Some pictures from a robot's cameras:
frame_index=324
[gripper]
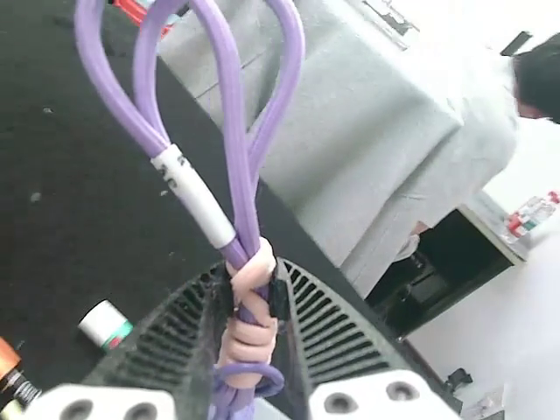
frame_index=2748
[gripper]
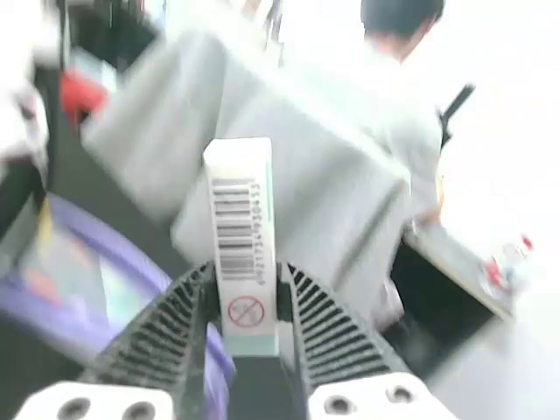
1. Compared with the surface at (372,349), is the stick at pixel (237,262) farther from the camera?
Yes.
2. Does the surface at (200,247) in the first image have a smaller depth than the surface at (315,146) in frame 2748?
Yes.
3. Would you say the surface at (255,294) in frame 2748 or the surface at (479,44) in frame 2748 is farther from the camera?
surface at (479,44) in frame 2748
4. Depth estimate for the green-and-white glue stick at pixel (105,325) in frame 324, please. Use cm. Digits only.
27.4
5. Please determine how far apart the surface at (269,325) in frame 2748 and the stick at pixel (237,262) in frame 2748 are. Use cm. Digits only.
2.6
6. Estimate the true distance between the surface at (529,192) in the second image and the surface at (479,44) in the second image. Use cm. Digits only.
74.4
